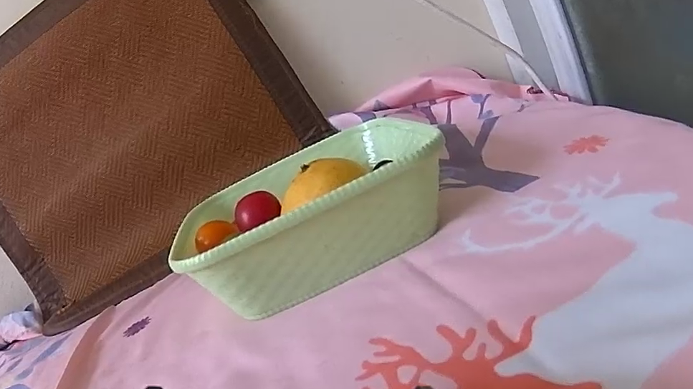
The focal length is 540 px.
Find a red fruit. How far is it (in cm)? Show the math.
Pixel: (260, 205)
Opposite edges: (234, 218), (277, 198)
Span in the image = √((277 − 234)² + (218 − 198)²) = 47 px
Physical span ≈ 2.9 cm
Depth = focal length × physical span ÷ span in the image = 540 × 2.9 ÷ 47 = 33.3 cm
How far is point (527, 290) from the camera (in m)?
0.212
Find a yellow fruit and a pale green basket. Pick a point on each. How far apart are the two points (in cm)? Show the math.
Yellow fruit: pixel (324, 170), depth ≈ 30.0 cm
Pale green basket: pixel (319, 245), depth ≈ 28.3 cm
Gap in the image plane ≈ 4.3 cm
Depth gap = 30.0 − 28.3 = 1.7 cm
Total distance = √(gap in the image plane² + depth gap²) = √(4.3² + 1.7²) = 4.6 cm
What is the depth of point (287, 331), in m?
0.279
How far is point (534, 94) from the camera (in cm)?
49.3
